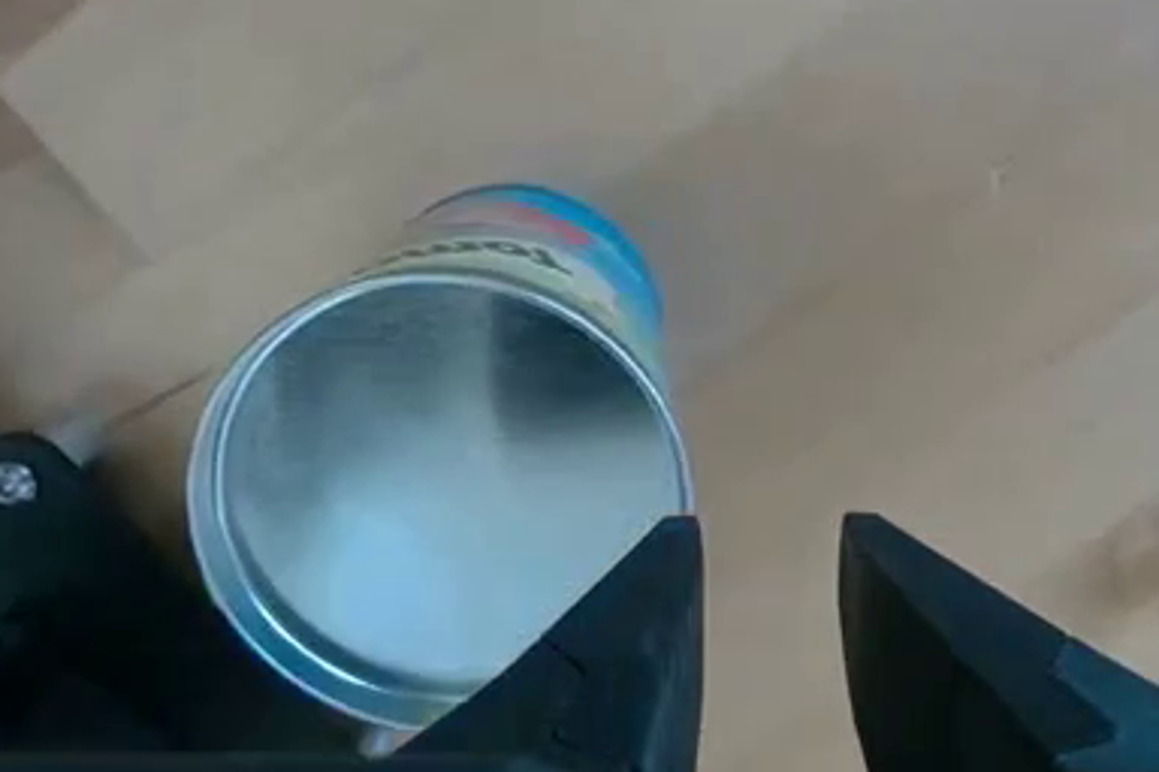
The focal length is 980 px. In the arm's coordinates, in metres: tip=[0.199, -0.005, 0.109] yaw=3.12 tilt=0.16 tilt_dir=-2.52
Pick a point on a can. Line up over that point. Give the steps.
Can: at (402, 556)
Where the gripper would land: (648, 335)
Offset right in the image: about -0.045 m
Offset up in the image: about -0.014 m
Image right, in the arm's axes = (cos(yaw), sin(yaw)) = (cos(3.12), sin(3.12)) = (-1.000, 0.022)
Image up, in the arm's axes = (-sin(yaw), cos(yaw)) = (-0.022, -1.000)
Move = offset right * image right + offset up * image up = -0.045 * (-1.000, 0.022) + (-0.014) * (-0.022, -1.000) = (0.045, 0.013) m
Goal = tip + move = (0.199, -0.005) + (0.045, 0.013) = (0.244, 0.008) m
Length of the move = sqrt(0.045^2 + 0.013^2) = 0.047 m
Lined up to begin with (within 0.02 m)? 0.047 >= 0.02, so no
